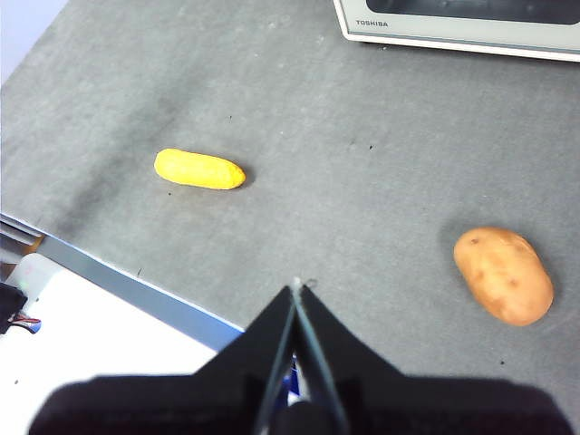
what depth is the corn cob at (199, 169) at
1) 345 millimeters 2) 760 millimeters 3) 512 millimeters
3
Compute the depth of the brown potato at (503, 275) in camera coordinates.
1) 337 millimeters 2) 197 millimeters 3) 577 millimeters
1
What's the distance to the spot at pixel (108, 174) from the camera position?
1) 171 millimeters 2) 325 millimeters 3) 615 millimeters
3
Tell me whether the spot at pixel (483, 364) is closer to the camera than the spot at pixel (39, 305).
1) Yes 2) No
1
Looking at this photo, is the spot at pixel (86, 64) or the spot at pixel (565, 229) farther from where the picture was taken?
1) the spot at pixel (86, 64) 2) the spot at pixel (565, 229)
1
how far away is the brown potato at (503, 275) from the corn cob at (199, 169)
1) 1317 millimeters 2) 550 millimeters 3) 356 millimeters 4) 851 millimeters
3
